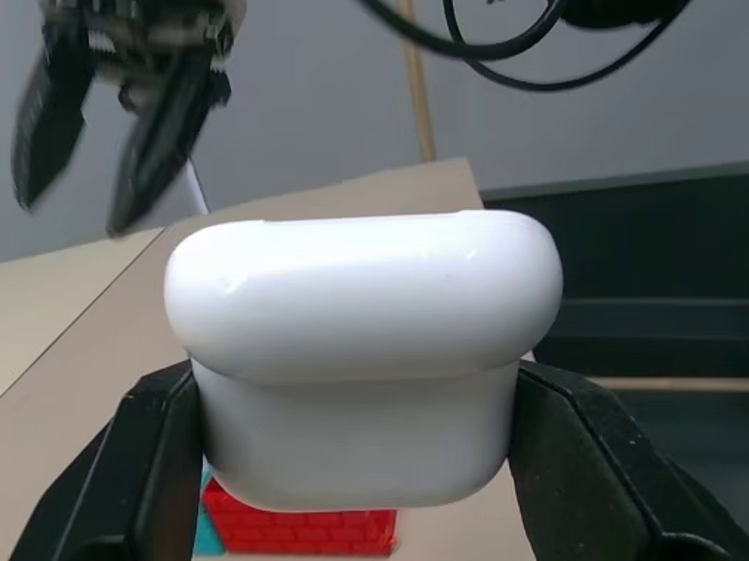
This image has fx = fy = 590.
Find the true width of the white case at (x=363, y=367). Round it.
5 centimetres
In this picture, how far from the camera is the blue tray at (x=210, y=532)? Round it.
24 centimetres
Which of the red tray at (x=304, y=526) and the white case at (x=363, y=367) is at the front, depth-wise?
the white case
